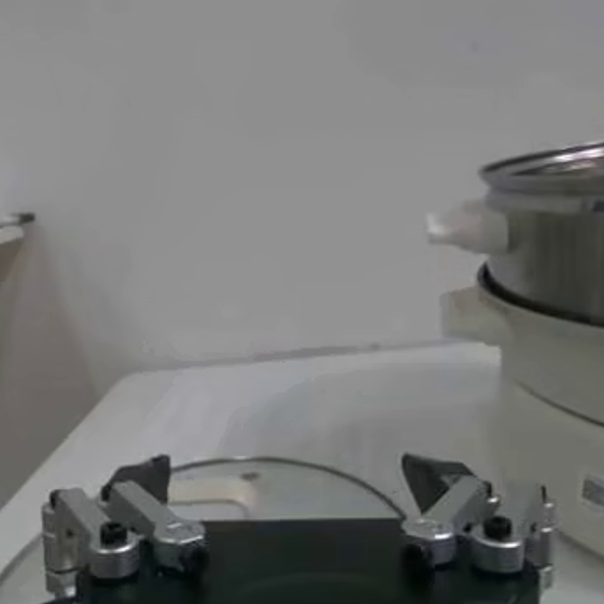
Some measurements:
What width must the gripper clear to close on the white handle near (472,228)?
approx. 4.7 centimeters

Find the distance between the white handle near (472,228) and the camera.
approx. 33.8 centimeters

